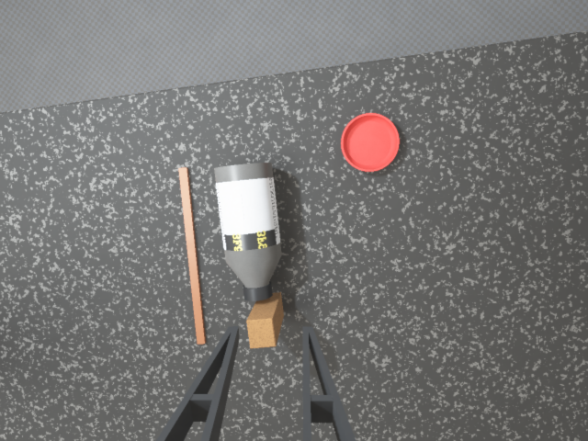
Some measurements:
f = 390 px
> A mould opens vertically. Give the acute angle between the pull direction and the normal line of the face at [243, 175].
9 deg.
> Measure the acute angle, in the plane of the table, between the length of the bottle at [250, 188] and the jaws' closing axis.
84 deg.
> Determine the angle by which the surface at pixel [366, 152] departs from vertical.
90 deg.
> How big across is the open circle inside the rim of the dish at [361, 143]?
0.06 meters.
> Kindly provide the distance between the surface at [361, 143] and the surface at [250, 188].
0.13 meters.
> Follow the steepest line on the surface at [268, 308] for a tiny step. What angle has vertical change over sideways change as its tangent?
90 deg.
